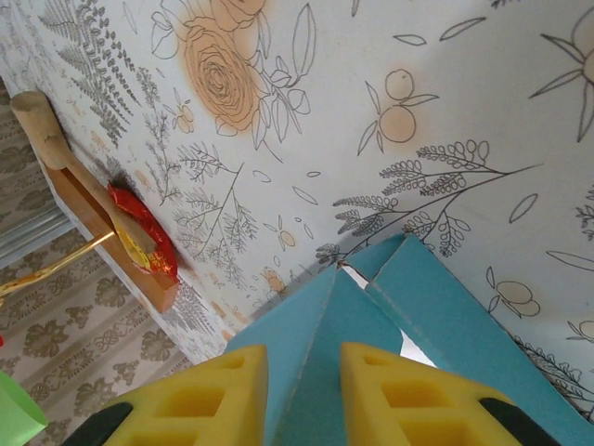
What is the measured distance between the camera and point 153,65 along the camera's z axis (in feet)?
0.554

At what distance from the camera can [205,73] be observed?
0.146m

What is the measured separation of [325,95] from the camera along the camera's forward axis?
0.112 meters

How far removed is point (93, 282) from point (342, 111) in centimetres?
76.1

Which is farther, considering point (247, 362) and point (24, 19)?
point (24, 19)

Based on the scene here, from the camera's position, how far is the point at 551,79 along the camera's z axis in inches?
2.83

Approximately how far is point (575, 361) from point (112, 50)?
0.236m

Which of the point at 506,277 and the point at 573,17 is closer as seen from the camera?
the point at 573,17

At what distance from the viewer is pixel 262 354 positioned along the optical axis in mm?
84

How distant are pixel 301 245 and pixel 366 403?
0.367ft

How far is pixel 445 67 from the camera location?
0.275 feet

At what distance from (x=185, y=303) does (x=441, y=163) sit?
14.72 inches

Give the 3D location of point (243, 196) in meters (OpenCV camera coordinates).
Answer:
(-0.028, -0.013, 0.182)

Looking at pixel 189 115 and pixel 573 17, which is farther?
pixel 189 115

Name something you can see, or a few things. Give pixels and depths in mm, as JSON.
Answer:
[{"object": "box", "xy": [436, 308], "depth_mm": 109}]

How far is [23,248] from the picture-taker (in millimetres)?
684

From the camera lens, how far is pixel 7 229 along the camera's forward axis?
66.3 centimetres

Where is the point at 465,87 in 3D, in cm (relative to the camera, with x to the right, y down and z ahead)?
(3.9, -3.1, 8.4)
